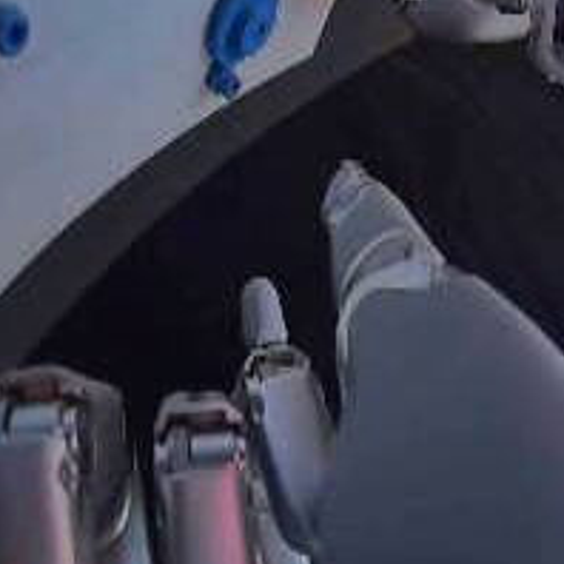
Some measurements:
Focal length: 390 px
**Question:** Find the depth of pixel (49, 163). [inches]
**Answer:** Approximately 7.7 in.

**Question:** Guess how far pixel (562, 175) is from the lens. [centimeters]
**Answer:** Pixel (562, 175) sits about 154.6 cm away.

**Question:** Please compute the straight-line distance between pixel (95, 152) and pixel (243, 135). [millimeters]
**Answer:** I get 227 mm.

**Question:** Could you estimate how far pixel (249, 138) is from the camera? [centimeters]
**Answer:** Around 44.8 cm.

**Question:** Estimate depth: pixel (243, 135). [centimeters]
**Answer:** Roughly 43.2 cm.

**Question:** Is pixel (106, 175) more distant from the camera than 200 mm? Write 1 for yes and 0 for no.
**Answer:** 1

